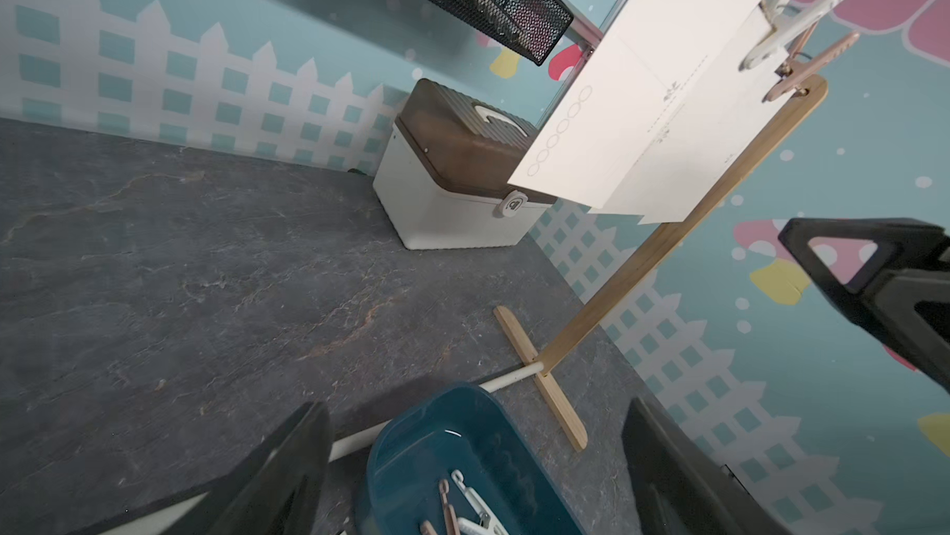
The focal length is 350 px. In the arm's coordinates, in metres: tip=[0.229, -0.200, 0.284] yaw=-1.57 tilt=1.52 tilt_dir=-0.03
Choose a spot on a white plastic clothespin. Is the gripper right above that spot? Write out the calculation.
White plastic clothespin: at (491, 525)
Going straight down, the gripper lands: below the picture
Gap right in the picture ≈ 0.173 m
Gap up in the picture ≈ 0.098 m
Picture right, in the arm's axes = (cos(yaw), sin(yaw)) = (cos(-1.57), sin(-1.57)) = (0.001, -1.000)
Picture up, in the arm's axes = (-sin(yaw), cos(yaw)) = (1.000, 0.001)
Move = gap right * picture right + gap up * picture up = 0.173 * (0.001, -1.000) + 0.098 * (1.000, 0.001) = (0.098, -0.173) m
Target = tip + move = (0.229, -0.200) + (0.098, -0.173) = (0.327, -0.373) m
Length of the move = sqrt(0.098^2 + (-0.173)^2) = 0.199 m
Lined up (within 0.02 m)? 0.199 >= 0.02, so no
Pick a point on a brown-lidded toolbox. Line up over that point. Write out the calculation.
Brown-lidded toolbox: at (456, 148)
Going straight down, the gripper lands: below the picture
Gap right in the picture ≈ 0.015 m
Gap up in the picture ≈ 0.425 m
Picture right, in the arm's axes = (cos(yaw), sin(yaw)) = (cos(-1.57), sin(-1.57)) = (0.001, -1.000)
Picture up, in the arm's axes = (-sin(yaw), cos(yaw)) = (1.000, 0.001)
Move = gap right * picture right + gap up * picture up = 0.015 * (0.001, -1.000) + 0.425 * (1.000, 0.001) = (0.425, -0.015) m
Target = tip + move = (0.229, -0.200) + (0.425, -0.015) = (0.654, -0.215) m
Length of the move = sqrt(0.425^2 + (-0.015)^2) = 0.425 m
Already lined up (within 0.02 m)? 0.425 >= 0.02, so no
